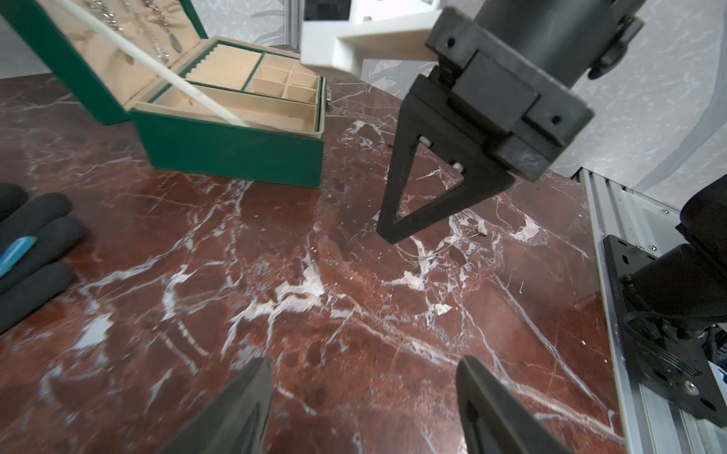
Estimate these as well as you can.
What is the current distance between the fingertips and the lid at pixel (104,78)?
0.309 meters
Need the left-right offset of the dark green jewelry box at pixel (256,79) wrt the fingertips.
0.134 meters to the left
How far must I push the gripper forward so the fingertips line up with the dark green jewelry box at pixel (256,79)?
0.304 meters
in the cam frame, jaws up or down toward the dark green jewelry box at pixel (256,79)
Up
